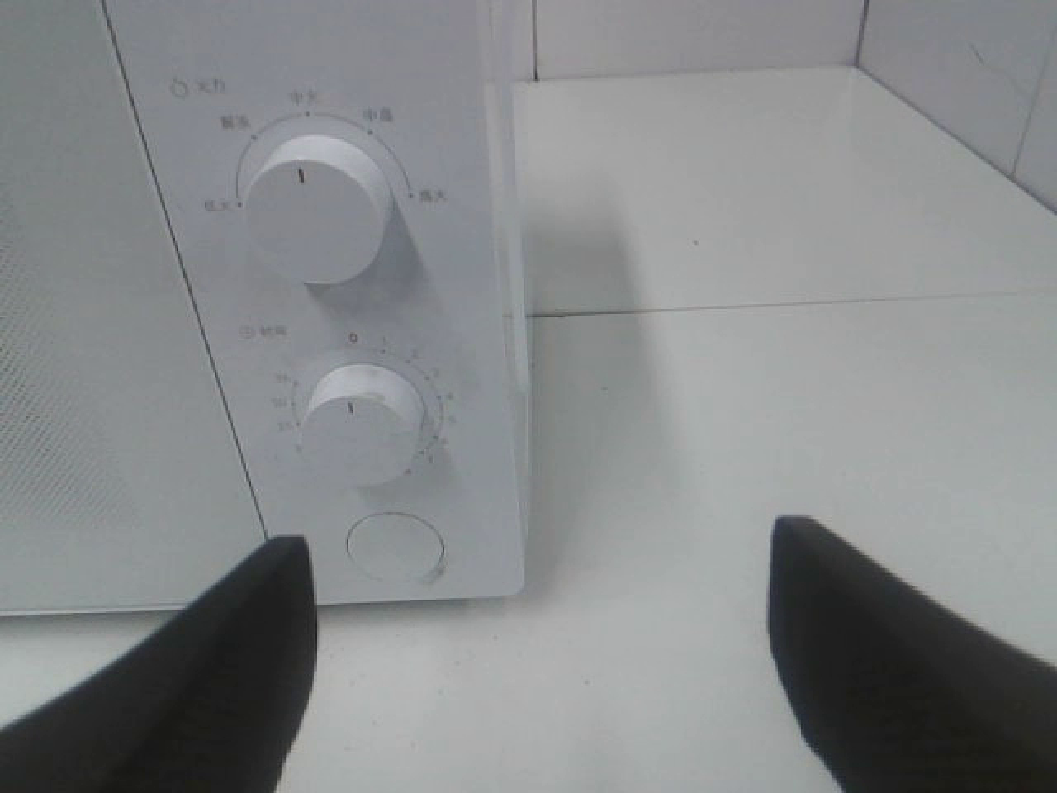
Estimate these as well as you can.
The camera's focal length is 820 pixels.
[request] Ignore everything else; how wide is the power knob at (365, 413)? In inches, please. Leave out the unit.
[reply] 1.4
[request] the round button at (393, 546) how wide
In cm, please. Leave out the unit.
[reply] 3.6
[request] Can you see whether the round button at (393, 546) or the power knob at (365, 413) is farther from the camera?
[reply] round button
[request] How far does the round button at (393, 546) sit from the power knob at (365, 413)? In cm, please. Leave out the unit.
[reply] 7.5
